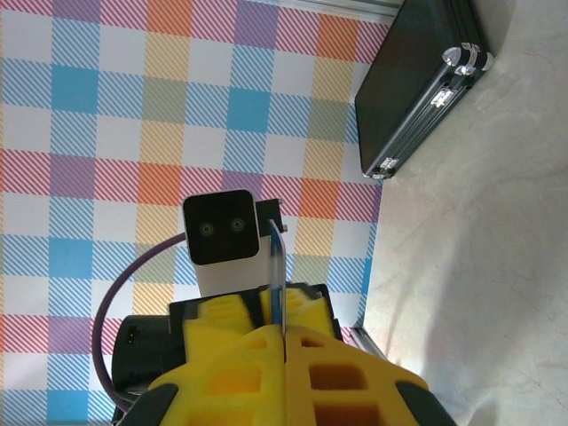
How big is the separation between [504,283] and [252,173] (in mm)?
525

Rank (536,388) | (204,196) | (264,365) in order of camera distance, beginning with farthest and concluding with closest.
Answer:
1. (536,388)
2. (204,196)
3. (264,365)

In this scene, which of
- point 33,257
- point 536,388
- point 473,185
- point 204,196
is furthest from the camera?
point 33,257

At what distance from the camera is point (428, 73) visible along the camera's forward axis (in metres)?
0.47

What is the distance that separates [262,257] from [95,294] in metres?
0.69

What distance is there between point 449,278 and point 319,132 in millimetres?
432

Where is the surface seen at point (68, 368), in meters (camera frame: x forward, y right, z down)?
(0.771, -0.471, 0.345)

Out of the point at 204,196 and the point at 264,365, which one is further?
the point at 204,196

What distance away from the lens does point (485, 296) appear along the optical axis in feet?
1.36

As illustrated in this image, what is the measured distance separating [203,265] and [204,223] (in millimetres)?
25

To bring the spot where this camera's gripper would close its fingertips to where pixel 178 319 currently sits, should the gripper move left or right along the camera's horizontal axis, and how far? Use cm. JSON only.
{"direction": "left", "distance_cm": 5.6}

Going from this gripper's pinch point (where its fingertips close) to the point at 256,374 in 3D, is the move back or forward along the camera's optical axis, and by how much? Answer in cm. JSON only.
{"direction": "back", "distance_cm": 2.2}

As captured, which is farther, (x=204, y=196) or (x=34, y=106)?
(x=34, y=106)

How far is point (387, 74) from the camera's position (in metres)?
0.60

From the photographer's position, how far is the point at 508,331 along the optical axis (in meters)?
0.38

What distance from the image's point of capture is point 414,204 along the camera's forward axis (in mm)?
593

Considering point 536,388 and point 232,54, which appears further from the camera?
point 232,54

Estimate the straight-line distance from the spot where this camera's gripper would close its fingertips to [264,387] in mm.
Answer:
31

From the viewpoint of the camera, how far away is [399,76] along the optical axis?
1.823 ft

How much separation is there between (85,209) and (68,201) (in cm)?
3.6

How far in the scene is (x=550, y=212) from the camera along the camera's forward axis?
342 mm

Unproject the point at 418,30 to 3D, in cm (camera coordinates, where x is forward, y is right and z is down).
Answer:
(51.3, 20.6, -27.2)

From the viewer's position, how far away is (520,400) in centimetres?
35.7

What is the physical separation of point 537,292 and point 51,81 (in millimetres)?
865

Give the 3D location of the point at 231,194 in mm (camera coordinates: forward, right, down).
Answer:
(204, -28, -11)

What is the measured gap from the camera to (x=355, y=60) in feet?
2.55

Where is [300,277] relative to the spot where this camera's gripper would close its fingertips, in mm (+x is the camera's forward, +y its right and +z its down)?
(731, 47, 114)
